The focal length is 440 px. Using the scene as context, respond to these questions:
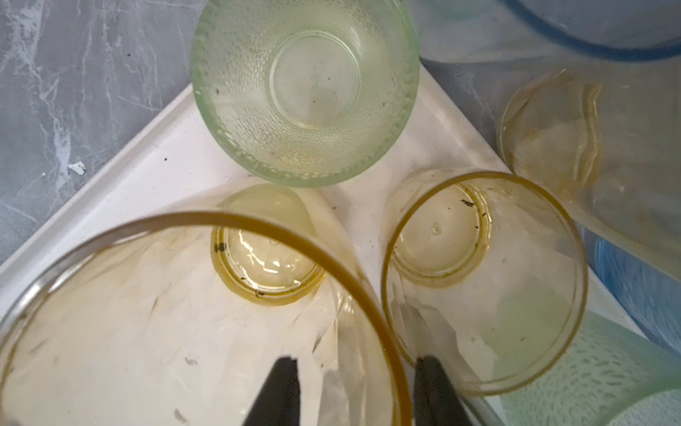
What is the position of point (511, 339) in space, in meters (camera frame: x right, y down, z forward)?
(0.067, 0.044, 0.179)

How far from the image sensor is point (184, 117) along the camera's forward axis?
0.217 m

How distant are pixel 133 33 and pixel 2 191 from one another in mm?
96

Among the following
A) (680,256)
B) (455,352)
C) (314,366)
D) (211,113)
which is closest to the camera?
(680,256)

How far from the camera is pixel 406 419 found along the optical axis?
98mm

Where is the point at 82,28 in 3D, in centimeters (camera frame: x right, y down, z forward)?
(-12.6, -8.5, 21.0)

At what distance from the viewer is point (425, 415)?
8.7 cm

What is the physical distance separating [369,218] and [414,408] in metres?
0.134

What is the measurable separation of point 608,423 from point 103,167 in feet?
0.758

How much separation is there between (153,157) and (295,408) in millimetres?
165

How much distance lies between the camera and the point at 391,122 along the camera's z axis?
0.143 m

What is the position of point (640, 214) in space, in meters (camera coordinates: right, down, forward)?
(0.081, 0.000, 0.116)

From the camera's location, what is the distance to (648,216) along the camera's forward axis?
0.366 ft

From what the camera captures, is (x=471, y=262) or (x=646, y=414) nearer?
(x=646, y=414)

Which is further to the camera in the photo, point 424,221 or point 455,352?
point 424,221

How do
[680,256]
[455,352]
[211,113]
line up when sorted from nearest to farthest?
1. [680,256]
2. [211,113]
3. [455,352]

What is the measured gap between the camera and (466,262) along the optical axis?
0.755 ft

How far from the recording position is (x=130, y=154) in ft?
0.715

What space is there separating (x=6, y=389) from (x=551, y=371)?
0.160 meters

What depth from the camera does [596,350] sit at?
6.51 inches

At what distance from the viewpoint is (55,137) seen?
22.1cm

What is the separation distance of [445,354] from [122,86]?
0.615 ft

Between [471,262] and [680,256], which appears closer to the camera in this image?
[680,256]
